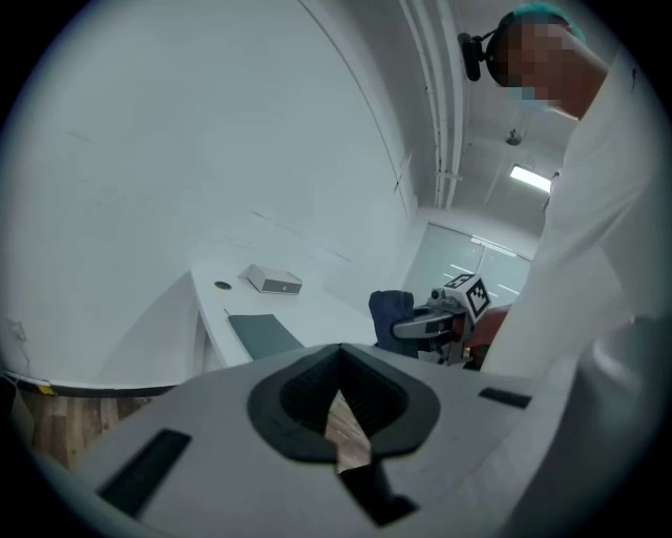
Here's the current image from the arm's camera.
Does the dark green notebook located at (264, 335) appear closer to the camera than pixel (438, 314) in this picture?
no

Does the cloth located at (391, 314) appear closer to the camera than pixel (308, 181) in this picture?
yes

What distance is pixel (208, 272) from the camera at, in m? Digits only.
0.550

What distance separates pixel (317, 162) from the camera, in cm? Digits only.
80.7

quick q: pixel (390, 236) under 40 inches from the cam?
no

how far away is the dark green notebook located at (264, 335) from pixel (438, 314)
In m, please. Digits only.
0.393

